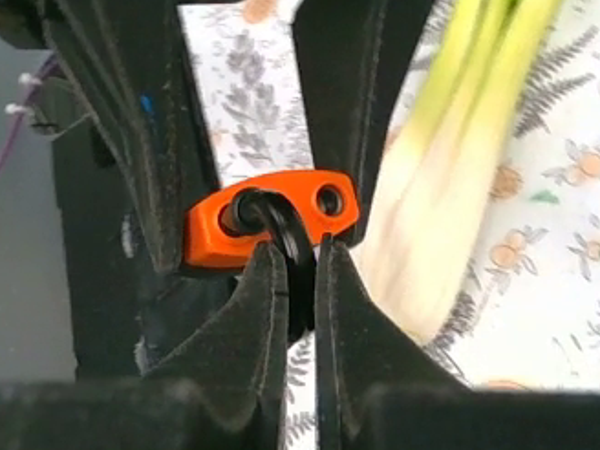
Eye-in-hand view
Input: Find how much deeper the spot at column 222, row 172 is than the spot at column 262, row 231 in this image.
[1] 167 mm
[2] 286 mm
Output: [2]
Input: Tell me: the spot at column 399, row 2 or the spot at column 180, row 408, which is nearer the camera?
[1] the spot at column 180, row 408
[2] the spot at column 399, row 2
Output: [1]
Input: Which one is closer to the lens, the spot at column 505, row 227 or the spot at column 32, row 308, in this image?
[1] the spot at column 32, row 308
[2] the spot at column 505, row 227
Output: [2]
